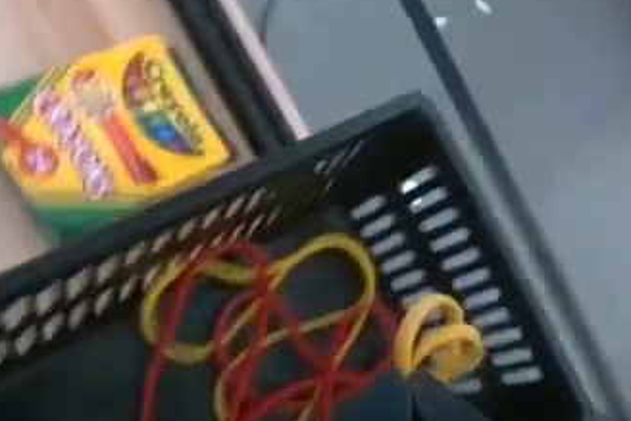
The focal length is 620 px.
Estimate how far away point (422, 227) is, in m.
0.195
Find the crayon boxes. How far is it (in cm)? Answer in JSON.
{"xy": [97, 127], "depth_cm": 28.7}
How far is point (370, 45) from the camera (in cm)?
145.5
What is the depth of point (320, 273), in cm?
20.7
